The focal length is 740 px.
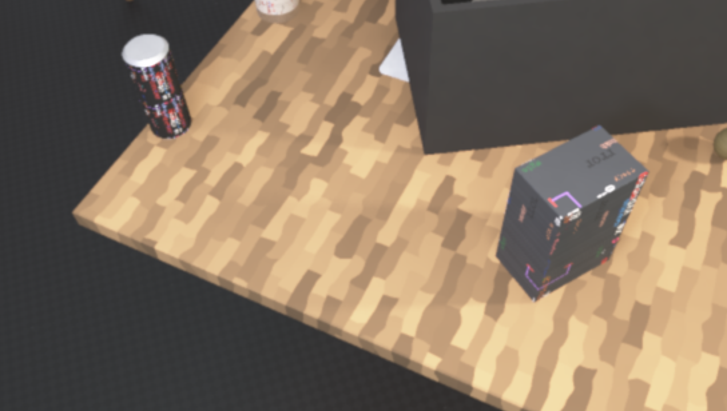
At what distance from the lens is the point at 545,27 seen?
0.759 m

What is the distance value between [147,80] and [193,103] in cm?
12.8

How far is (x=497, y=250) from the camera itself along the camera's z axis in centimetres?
80.4

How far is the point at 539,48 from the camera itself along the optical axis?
782mm

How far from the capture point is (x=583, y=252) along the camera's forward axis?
29.54 inches

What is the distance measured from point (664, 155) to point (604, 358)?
0.287m

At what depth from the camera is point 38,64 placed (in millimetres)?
2081

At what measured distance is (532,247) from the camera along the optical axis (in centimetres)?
73.0

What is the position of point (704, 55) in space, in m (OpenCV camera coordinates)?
(0.375, -0.166, 0.819)

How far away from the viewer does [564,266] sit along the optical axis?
75.0 centimetres

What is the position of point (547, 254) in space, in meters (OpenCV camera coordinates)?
(0.175, 0.046, 0.709)

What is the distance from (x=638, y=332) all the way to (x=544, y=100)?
27.5 centimetres

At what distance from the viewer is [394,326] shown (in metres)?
0.771

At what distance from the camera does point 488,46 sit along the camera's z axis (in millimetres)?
771

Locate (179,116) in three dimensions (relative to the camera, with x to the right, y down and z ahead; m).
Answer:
(-0.227, -0.110, 0.906)
